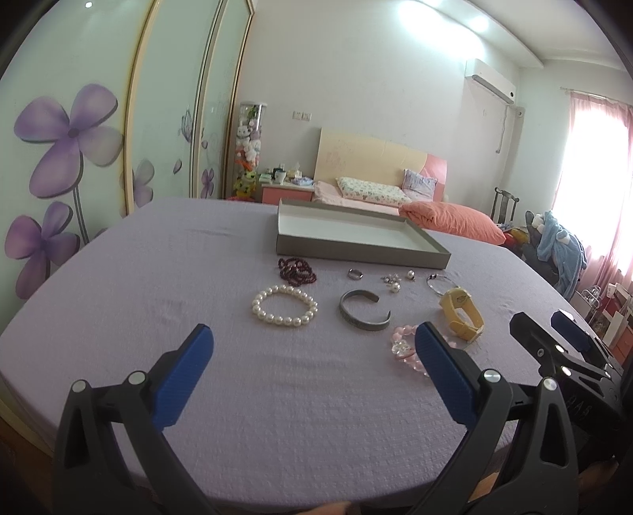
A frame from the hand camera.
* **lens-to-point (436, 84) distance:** 1948mm
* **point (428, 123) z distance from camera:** 2178mm
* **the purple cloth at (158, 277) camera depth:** 270mm
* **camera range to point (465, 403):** 59mm
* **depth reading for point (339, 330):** 253mm
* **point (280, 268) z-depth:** 341mm
